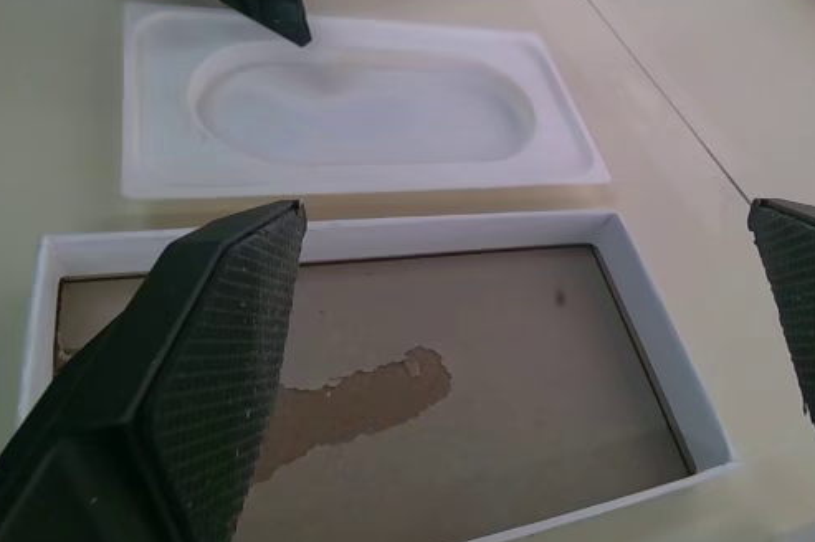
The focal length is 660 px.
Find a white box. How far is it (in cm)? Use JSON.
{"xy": [343, 240], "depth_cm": 21.0}
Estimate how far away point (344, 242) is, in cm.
21.1
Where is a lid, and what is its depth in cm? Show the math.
Position in the image: (387, 104)
Edge pixels: (124, 101), (571, 101)
Size in the image = 571 - 124 = 447 px
True size ≈ 18.2 cm
Depth = focal length * true size / size in the image = 660 * 18.2 / 447 = 26.9 cm
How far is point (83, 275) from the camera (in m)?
0.179
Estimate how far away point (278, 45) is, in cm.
26.2
